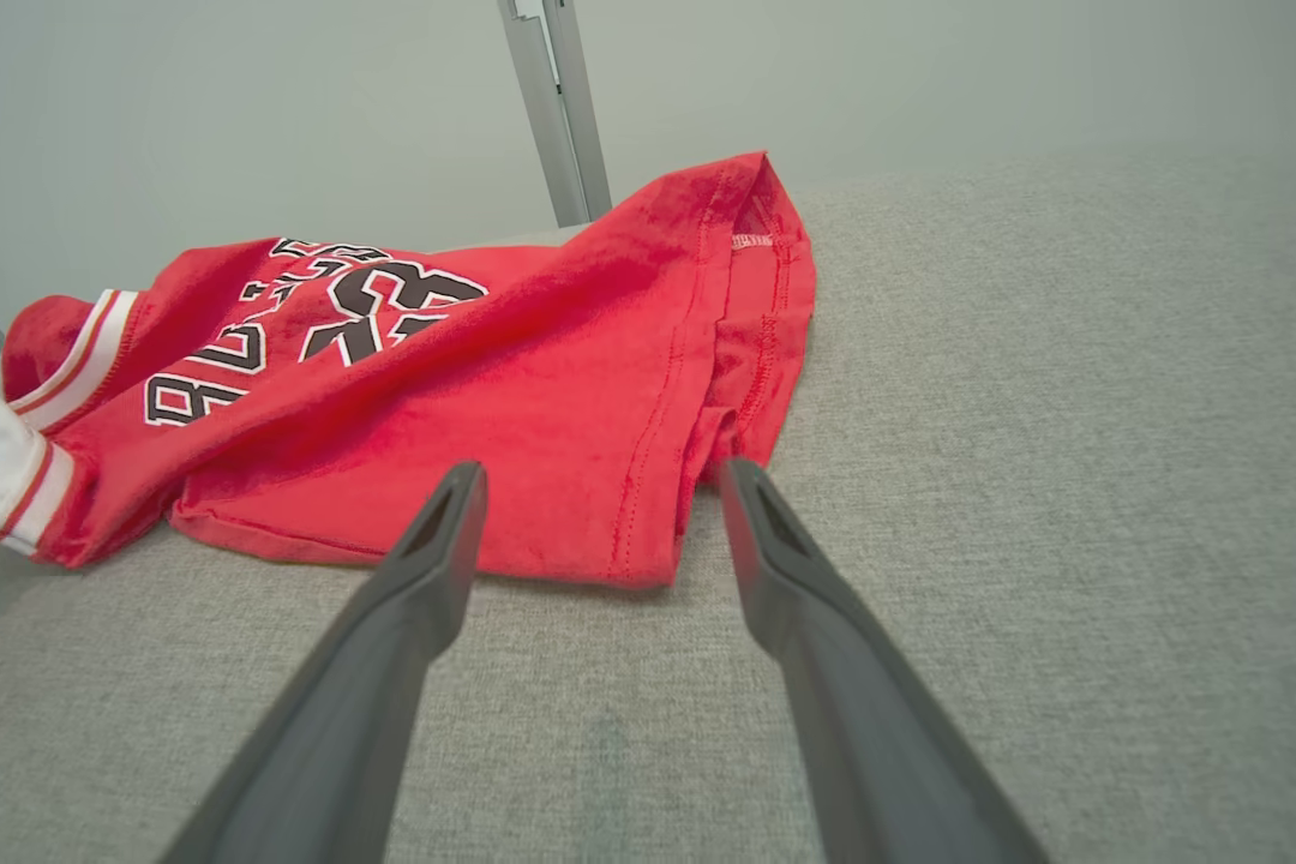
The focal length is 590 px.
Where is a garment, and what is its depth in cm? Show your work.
Location: (253, 400)
Opposite edges: (18, 488), (803, 352)
Size in pixels = √((803 − 18)² + (488 − 352)²) = 797 px
Physical size ≈ 31.2 cm
Distance = focal length × physical size ÷ size in pixels = 590 × 31.2 ÷ 797 = 23.1 cm
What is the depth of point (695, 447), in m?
0.184
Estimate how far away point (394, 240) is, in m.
0.764
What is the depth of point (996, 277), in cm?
24.8
